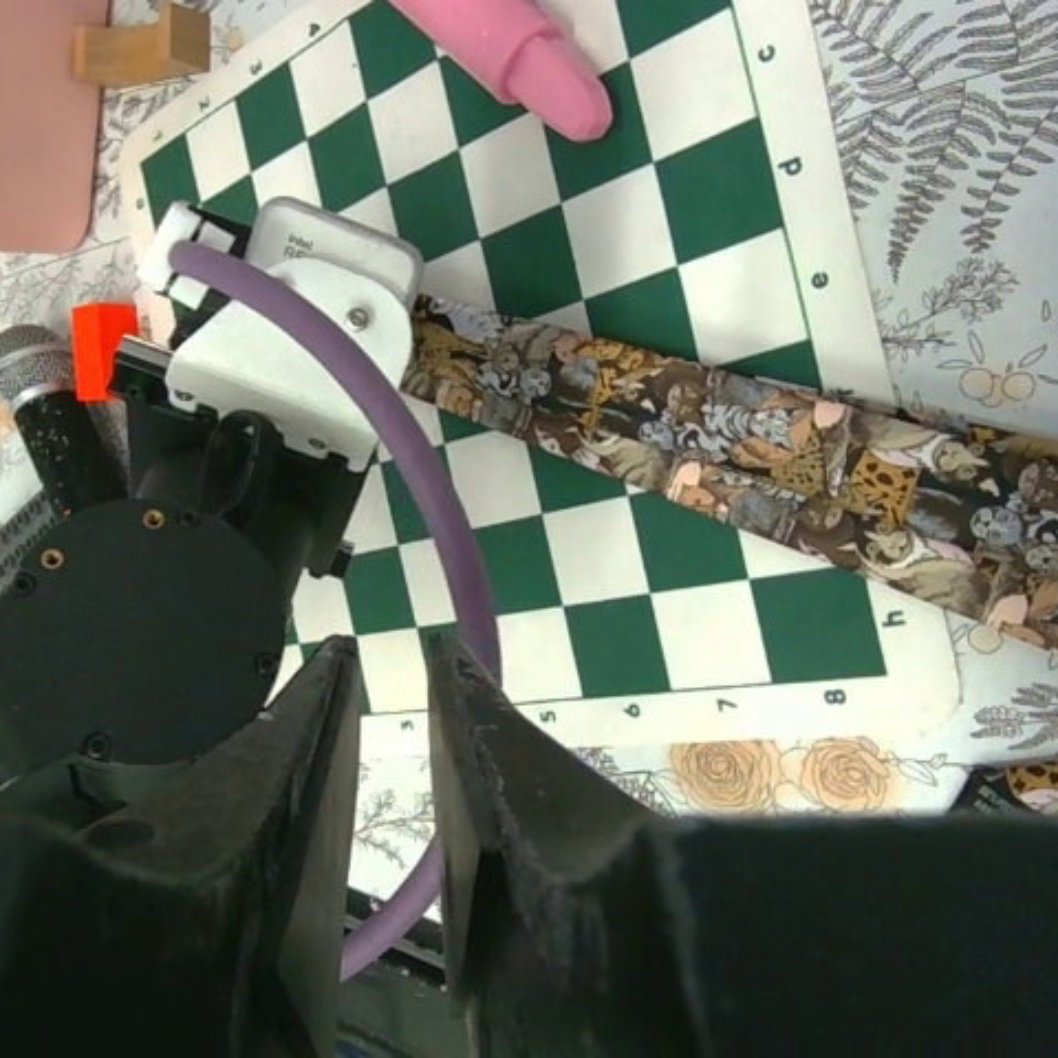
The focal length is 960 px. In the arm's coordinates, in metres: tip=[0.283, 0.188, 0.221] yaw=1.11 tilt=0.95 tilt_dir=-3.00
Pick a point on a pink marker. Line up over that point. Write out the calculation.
Pink marker: pixel (514, 65)
Going straight down, the gripper lands at: (791, 522)
Offset right in the image ~ -0.093 m
Offset up in the image ~ 0.155 m
Image right, in the arm's axes = (cos(yaw), sin(yaw)) = (cos(1.11), sin(1.11)) = (0.445, 0.896)
Image up, in the arm's axes = (-sin(yaw), cos(yaw)) = (-0.896, 0.445)
Move = offset right * image right + offset up * image up = -0.093 * (0.445, 0.896) + 0.155 * (-0.896, 0.445) = (-0.180, -0.014) m
Target = tip + move = (0.283, 0.188) + (-0.180, -0.014) = (0.103, 0.174) m
Length of the move = sqrt((-0.180)**2 + (-0.014)**2) = 0.181 m
Lined up already (within 0.02 m)? 0.181 >= 0.02, so no
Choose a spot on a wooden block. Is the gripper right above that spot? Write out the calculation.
Wooden block: pixel (131, 56)
Going straight down, the gripper lands at: (791, 522)
Offset right in the image ~ -0.320 m
Offset up in the image ~ 0.211 m
Image right, in the arm's axes = (cos(yaw), sin(yaw)) = (cos(1.11), sin(1.11)) = (0.445, 0.896)
Image up, in the arm's axes = (-sin(yaw), cos(yaw)) = (-0.896, 0.445)
Move = offset right * image right + offset up * image up = -0.320 * (0.445, 0.896) + 0.211 * (-0.896, 0.445) = (-0.331, -0.193) m
Target = tip + move = (0.283, 0.188) + (-0.331, -0.193) = (-0.048, -0.005) m
Length of the move = sqrt((-0.331)**2 + (-0.193)**2) = 0.383 m
Lined up (within 0.02 m)? 0.383 >= 0.02, so no
